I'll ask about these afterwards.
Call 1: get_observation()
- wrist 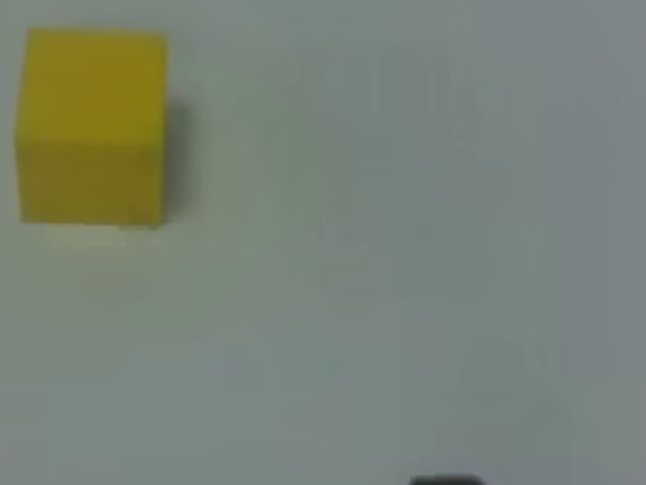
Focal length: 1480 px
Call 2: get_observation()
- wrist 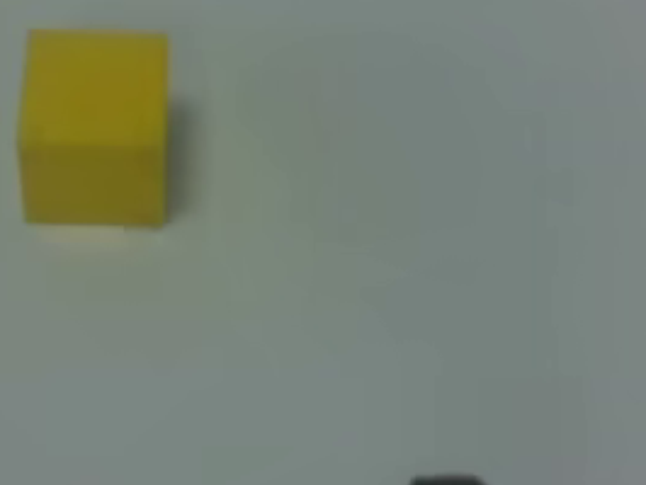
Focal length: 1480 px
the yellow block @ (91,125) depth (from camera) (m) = 0.39
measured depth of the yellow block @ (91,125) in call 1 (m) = 0.39
